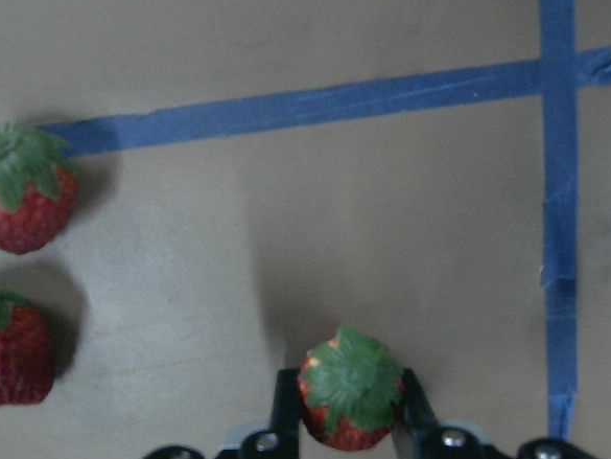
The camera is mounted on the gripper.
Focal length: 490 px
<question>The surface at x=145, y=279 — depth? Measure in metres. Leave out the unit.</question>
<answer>0.150</answer>
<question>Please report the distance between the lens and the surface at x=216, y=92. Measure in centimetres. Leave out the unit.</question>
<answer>13.8</answer>
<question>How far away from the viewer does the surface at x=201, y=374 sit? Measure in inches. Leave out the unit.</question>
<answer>6.1</answer>
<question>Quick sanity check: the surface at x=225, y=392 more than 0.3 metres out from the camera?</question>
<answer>No.</answer>
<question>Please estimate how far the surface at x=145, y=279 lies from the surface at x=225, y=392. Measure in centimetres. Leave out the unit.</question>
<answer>4.5</answer>
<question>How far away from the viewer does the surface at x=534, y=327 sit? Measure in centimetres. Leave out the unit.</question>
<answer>15.4</answer>
